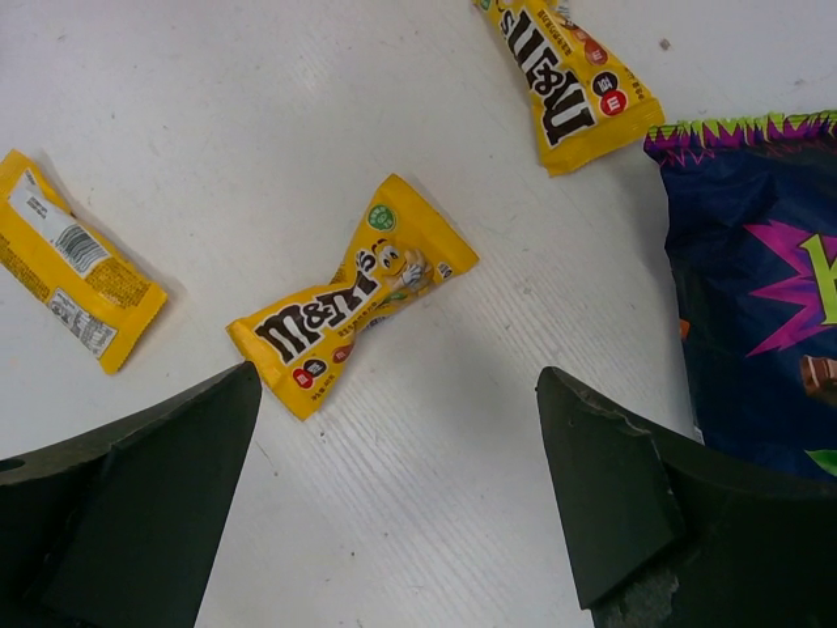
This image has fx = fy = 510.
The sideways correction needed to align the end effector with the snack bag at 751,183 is 14.9 cm right.
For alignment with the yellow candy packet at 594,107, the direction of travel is right.
